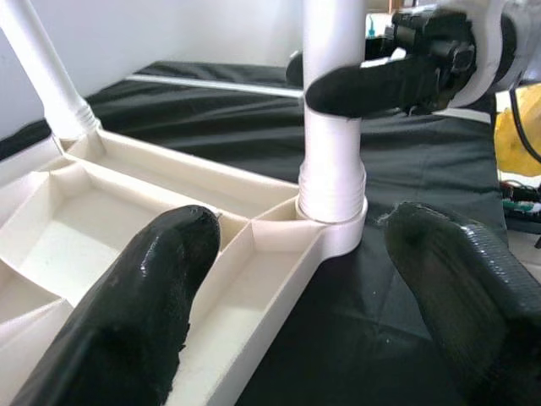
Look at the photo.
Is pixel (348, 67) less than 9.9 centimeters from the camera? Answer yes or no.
no
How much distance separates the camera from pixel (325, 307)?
about 25.1 centimeters
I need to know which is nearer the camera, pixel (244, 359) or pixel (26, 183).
pixel (244, 359)
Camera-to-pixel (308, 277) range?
about 26.4 centimeters
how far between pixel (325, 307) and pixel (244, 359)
about 7.2 centimeters
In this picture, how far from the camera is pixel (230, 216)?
about 29.9 centimeters
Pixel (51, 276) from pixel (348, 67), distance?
about 27.6 centimeters
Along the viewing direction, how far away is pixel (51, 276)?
about 28.1 centimeters
